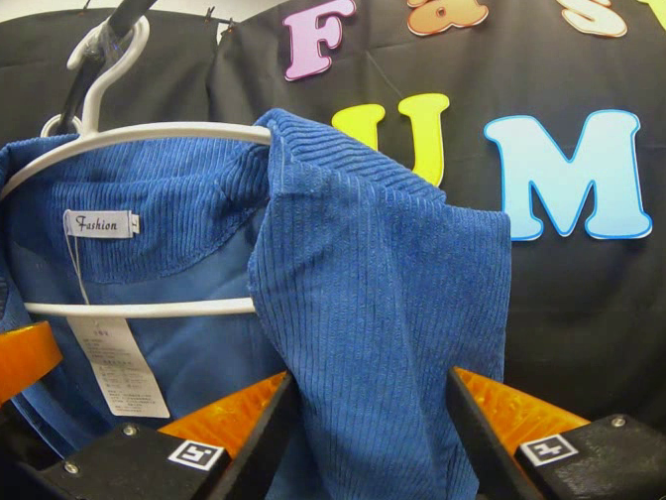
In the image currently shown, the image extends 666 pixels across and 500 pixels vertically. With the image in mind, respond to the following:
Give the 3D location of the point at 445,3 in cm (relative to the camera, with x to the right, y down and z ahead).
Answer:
(29.0, -78.8, 59.2)

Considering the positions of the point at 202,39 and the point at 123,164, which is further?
the point at 202,39

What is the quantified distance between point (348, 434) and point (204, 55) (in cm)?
141.7

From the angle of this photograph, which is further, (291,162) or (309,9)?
(309,9)

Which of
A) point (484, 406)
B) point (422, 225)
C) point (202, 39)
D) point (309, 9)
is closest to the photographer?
point (484, 406)

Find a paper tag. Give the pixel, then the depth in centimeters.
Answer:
[121, 362], 16.0 centimeters

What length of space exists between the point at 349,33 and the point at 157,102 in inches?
27.84

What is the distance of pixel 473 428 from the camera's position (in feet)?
0.314

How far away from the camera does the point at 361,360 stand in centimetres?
13.1

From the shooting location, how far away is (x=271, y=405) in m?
0.117

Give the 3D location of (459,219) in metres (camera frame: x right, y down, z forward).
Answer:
(0.063, -0.017, 0.151)

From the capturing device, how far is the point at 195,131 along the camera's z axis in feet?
0.397

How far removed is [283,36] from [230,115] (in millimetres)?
380

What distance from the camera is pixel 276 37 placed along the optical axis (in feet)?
2.924

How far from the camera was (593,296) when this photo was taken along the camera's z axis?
1.739ft

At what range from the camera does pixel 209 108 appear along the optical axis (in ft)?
3.343

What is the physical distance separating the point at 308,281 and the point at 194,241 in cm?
7.4

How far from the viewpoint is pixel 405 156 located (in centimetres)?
78.5
